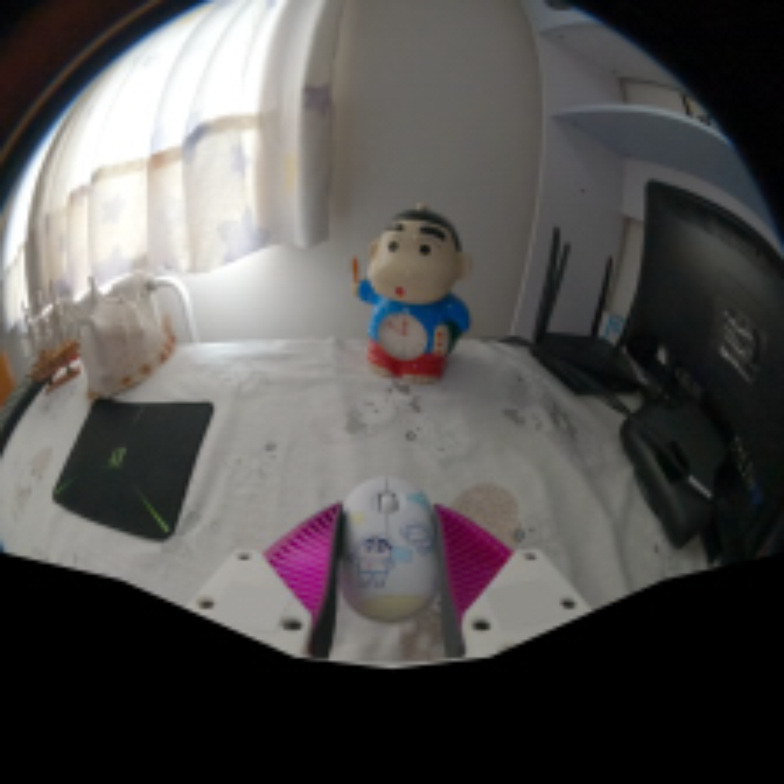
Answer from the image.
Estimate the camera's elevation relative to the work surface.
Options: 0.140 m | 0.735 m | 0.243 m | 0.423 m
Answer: 0.243 m
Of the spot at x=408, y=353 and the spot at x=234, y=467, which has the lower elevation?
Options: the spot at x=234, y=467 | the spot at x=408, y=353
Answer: the spot at x=234, y=467
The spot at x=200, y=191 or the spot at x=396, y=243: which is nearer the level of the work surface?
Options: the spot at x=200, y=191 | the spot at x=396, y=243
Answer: the spot at x=396, y=243
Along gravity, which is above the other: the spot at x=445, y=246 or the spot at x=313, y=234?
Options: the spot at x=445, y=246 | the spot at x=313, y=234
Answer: the spot at x=445, y=246
